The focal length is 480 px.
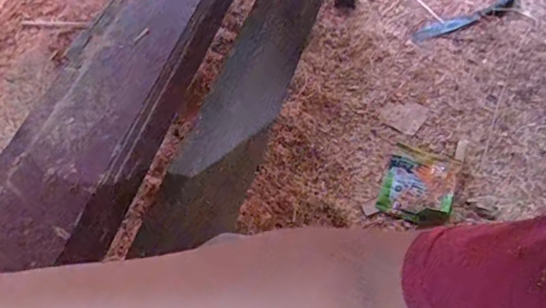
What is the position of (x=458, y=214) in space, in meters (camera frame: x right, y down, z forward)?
(0.375, 0.123, 0.961)

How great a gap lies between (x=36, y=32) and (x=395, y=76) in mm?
910

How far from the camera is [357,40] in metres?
1.272

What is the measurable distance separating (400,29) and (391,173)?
0.476 m

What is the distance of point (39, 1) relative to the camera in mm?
1284

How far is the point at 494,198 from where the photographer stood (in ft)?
3.285

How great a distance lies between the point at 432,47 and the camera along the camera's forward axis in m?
1.288

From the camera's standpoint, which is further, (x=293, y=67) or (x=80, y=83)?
(x=293, y=67)

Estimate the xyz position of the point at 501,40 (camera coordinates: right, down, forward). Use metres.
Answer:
(0.598, -0.296, 1.243)

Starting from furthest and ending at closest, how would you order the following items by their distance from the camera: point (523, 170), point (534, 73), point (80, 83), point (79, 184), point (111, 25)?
point (534, 73), point (523, 170), point (111, 25), point (80, 83), point (79, 184)

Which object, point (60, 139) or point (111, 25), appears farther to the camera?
point (111, 25)

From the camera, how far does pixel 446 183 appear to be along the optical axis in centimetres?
101.6

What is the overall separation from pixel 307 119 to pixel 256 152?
0.564 ft

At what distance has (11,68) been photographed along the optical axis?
109.5 cm

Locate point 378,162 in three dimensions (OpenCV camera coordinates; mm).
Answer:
(237, 20, 1064)

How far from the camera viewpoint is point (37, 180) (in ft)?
1.349

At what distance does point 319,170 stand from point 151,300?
775mm

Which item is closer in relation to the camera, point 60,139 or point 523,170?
point 60,139

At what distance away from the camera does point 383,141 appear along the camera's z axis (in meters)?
1.104

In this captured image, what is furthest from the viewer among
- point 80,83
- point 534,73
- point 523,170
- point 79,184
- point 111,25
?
point 534,73

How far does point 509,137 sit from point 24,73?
111.0cm

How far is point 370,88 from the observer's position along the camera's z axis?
119.4 centimetres

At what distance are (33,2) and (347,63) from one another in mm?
867
